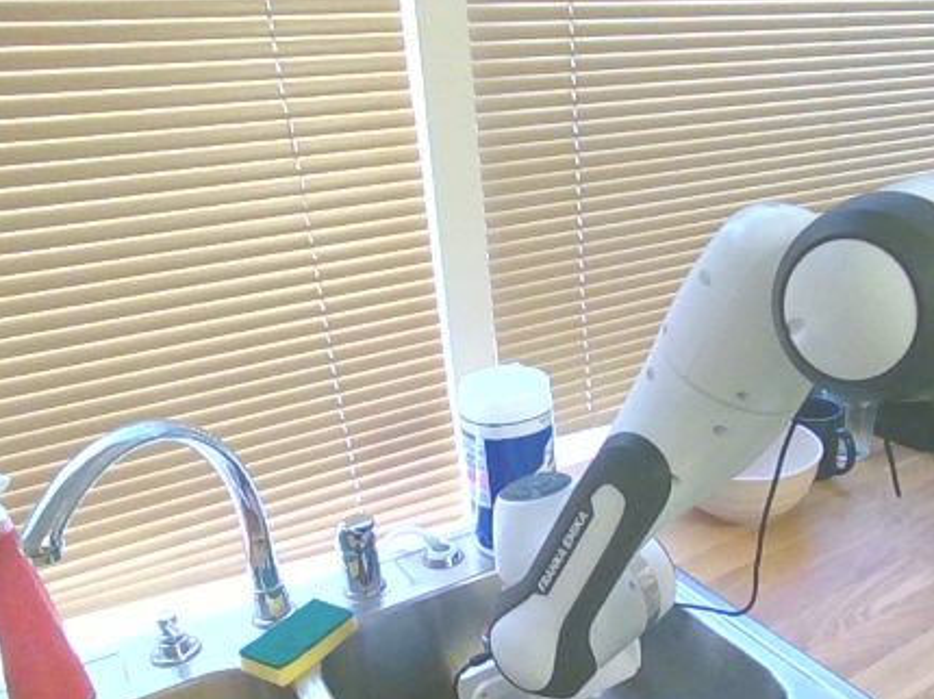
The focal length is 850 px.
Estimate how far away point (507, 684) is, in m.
0.811
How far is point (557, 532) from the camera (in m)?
0.624
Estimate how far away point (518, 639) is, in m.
0.659
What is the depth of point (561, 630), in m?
0.639
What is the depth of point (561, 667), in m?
0.647
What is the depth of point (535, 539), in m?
0.754
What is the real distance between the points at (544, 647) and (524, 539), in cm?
12.9
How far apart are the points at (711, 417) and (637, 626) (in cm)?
22.7
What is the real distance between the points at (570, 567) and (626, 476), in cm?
9.0
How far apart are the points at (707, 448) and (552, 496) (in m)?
0.215
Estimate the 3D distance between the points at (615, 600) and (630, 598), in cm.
1.7
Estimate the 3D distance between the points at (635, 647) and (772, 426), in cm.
39.1
